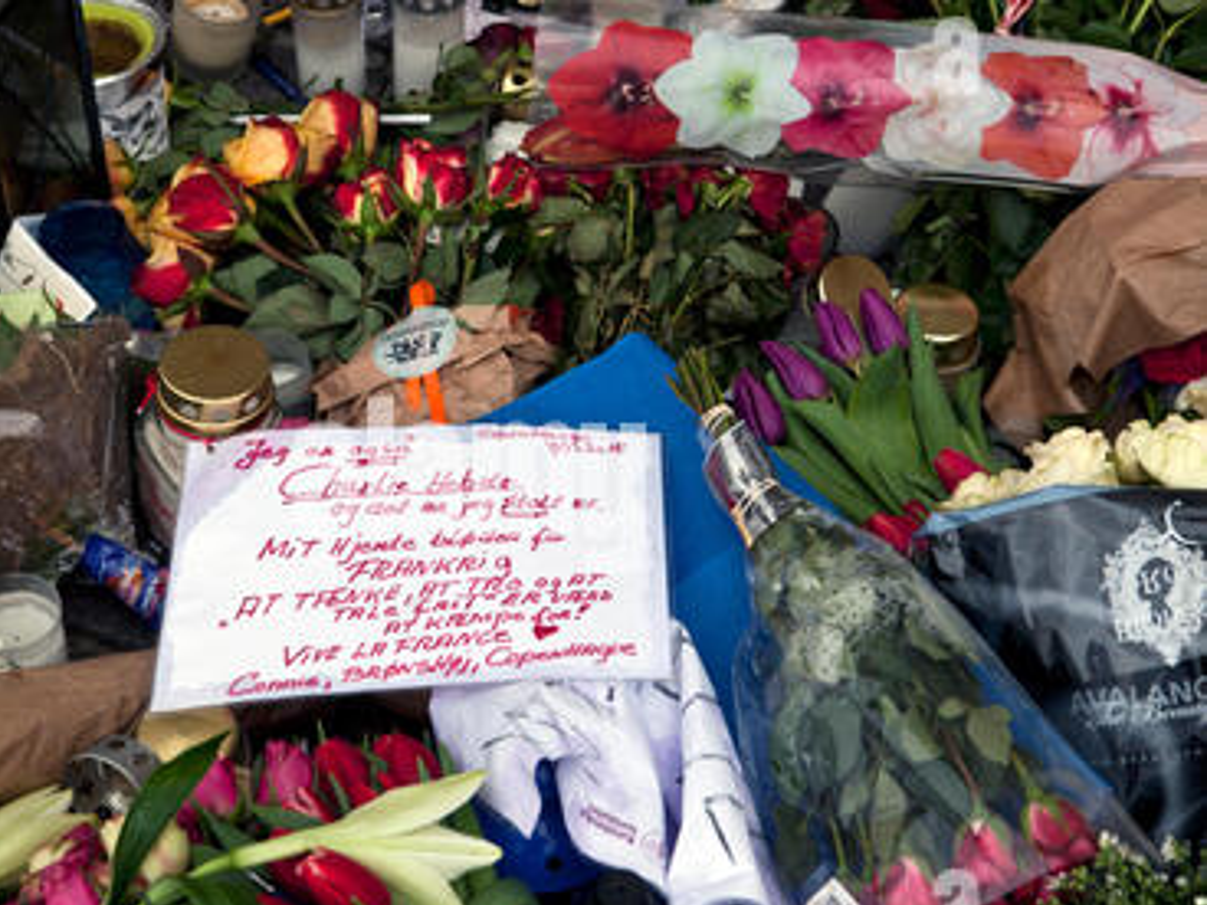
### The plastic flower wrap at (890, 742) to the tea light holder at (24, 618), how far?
about 52.7 centimeters

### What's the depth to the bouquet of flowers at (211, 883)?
about 92.1 centimeters

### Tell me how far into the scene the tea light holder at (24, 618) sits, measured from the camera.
about 119.1 centimeters

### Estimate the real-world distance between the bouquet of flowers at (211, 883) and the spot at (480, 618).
about 26.7 centimeters

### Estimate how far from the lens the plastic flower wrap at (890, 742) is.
about 100.4 centimeters

